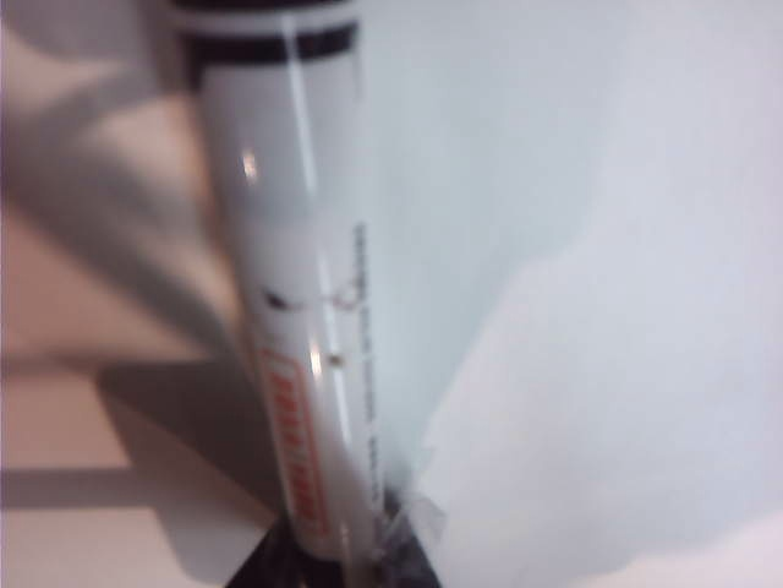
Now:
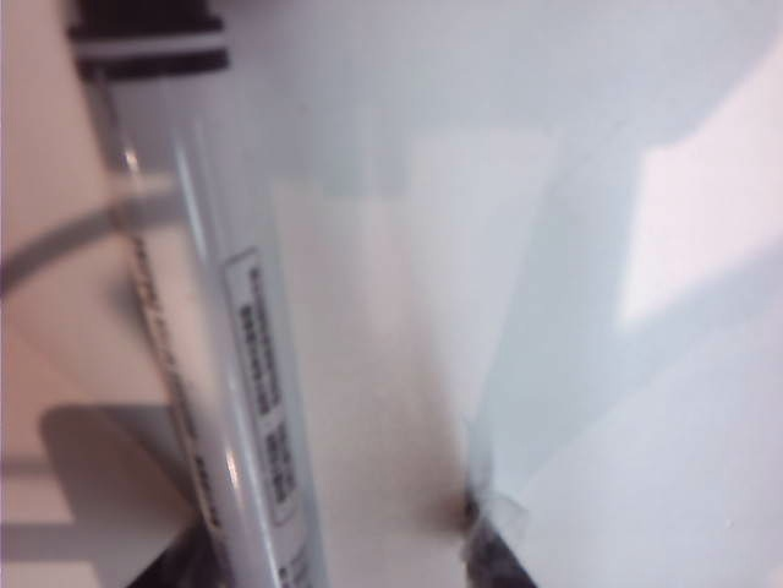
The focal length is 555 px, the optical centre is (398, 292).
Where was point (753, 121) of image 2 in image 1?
out of view
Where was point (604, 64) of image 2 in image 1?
out of view
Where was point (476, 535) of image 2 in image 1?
on the gripper
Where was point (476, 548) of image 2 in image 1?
on the gripper
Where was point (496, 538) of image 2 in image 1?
on the gripper
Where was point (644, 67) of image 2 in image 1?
out of view
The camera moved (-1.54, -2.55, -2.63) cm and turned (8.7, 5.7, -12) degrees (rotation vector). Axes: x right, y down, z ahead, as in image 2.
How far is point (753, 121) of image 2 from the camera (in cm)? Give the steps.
In image 1: out of view, so can't triangulate
Depth by eye ≈ 6.9 cm
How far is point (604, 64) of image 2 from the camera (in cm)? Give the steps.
In image 1: out of view, so can't triangulate
Depth by eye ≈ 6.6 cm
